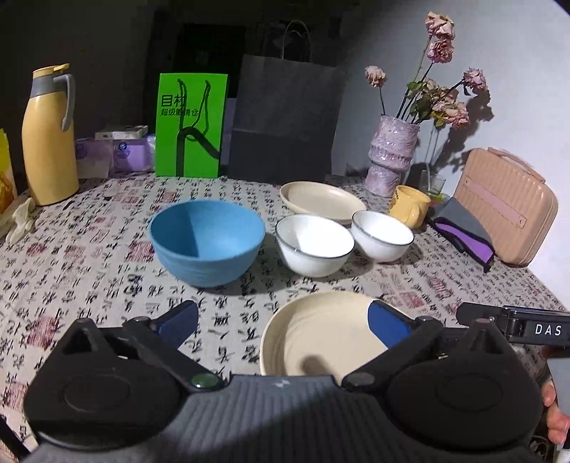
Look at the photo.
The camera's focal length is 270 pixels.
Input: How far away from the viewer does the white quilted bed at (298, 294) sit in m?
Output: I can't find the white quilted bed in this picture.
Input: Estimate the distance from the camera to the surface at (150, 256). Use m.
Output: I'd say 0.371 meters.
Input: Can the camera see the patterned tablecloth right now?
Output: Yes.
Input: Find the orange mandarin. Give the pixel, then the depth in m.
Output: I can't answer that: there isn't an orange mandarin in the photo.
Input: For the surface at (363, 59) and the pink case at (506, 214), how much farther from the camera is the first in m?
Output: Looks like 1.013 meters.
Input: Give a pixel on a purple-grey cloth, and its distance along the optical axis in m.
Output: (465, 238), 0.538 meters
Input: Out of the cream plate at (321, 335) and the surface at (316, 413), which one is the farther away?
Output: Probably the cream plate at (321, 335).
